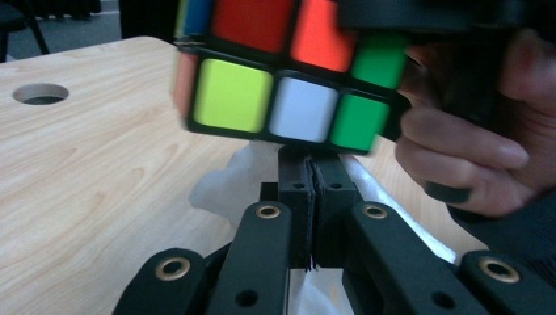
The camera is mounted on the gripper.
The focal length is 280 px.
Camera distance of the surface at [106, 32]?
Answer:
About 1.841m.
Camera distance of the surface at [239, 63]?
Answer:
About 0.052m.
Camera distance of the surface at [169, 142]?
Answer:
About 0.308m.
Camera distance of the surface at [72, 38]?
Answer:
About 1.663m.
